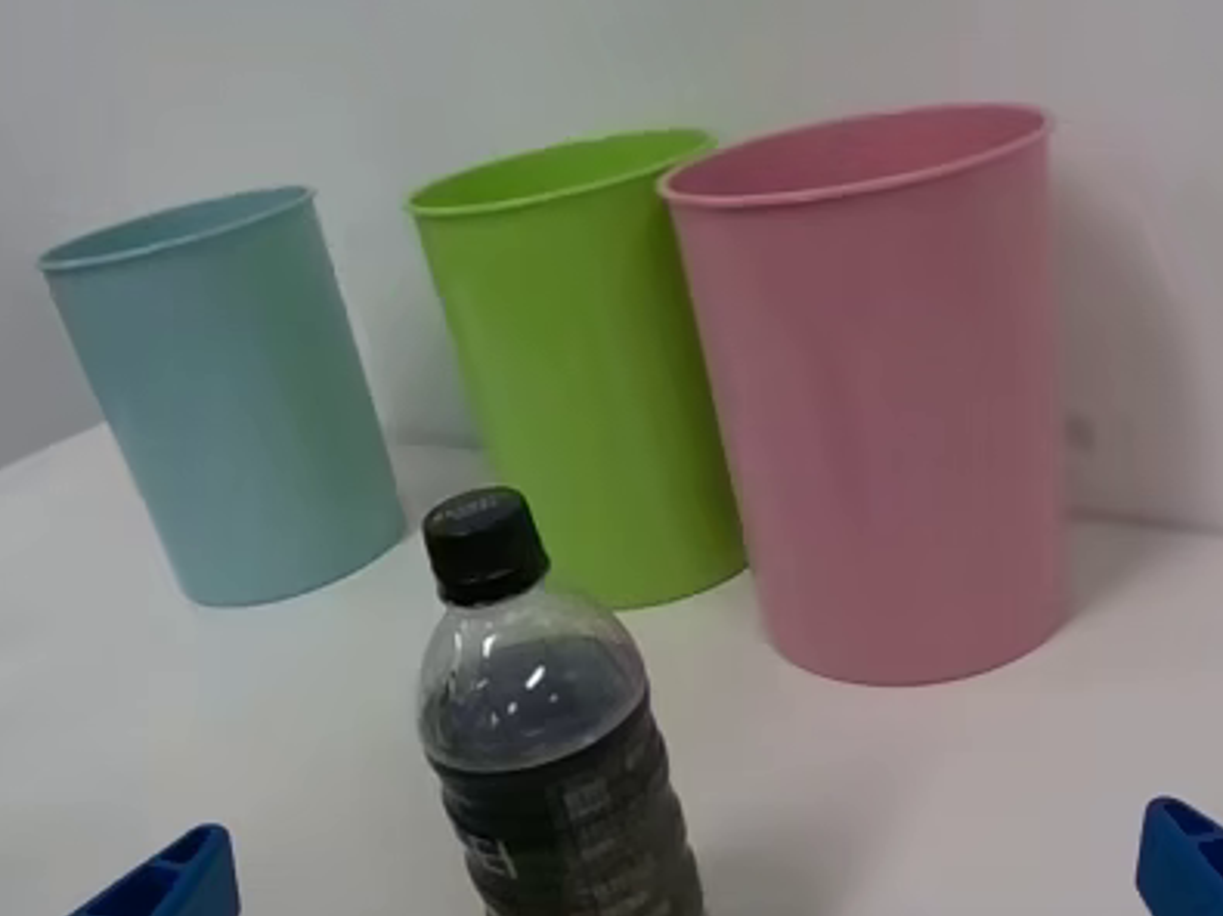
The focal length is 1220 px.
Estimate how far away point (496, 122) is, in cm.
75.4
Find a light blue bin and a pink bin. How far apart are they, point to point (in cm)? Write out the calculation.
Light blue bin: pixel (227, 391), depth ~ 69.0 cm
Pink bin: pixel (887, 391), depth ~ 47.8 cm
Gap in the image plane ~ 33.9 cm
Depth gap = 69.0 - 47.8 = 21.2 cm
Straight-line distance = sqrt(gap in the image plane**2 + depth gap**2) = sqrt(33.9**2 + 21.2**2) = 40.0 cm
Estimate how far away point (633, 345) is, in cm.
58.8
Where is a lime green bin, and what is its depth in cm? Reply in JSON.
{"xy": [583, 366], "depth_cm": 58.8}
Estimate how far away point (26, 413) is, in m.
1.320
